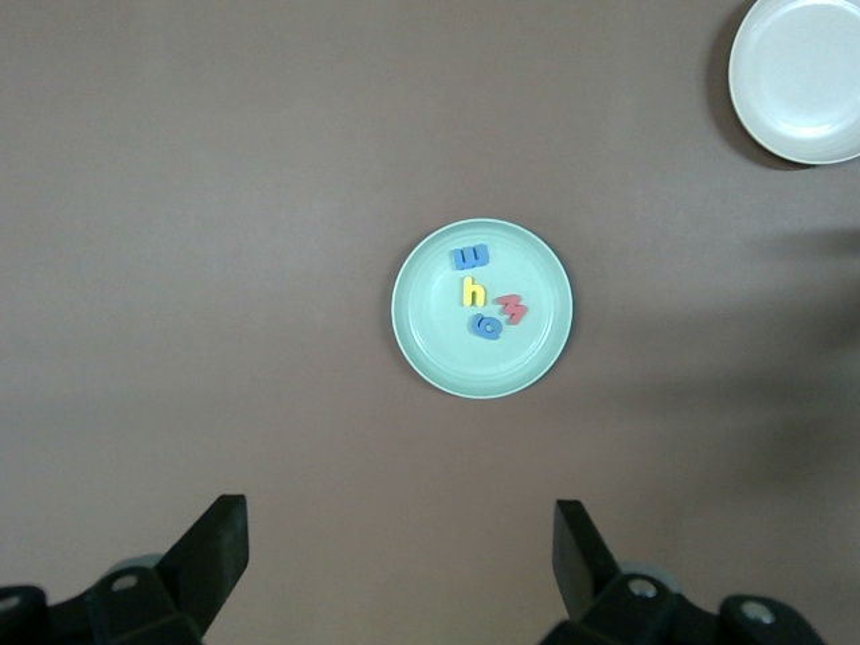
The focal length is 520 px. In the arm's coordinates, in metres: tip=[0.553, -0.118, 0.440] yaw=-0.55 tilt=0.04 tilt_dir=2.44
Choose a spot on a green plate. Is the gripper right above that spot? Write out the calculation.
Green plate: pixel (449, 346)
Spot straight below the gripper: (440, 350)
Gap right in the picture: about 0.011 m
Gap up in the picture: about 0.005 m
Picture right, in the arm's axes = (cos(yaw), sin(yaw)) = (cos(-0.55), sin(-0.55)) = (0.853, -0.523)
Picture up, in the arm's axes = (-sin(yaw), cos(yaw)) = (0.523, 0.853)
Move = gap right * picture right + gap up * picture up = 0.011 * (0.853, -0.523) + 0.005 * (0.523, 0.853) = (0.012, -0.001) m
Target = tip + move = (0.553, -0.118) + (0.012, -0.001) = (0.565, -0.119) m
Length of the move = sqrt(0.012^2 + (-0.001)^2) = 0.012 m
Lined up (within 0.02 m)? 0.012 < 0.02, so yes
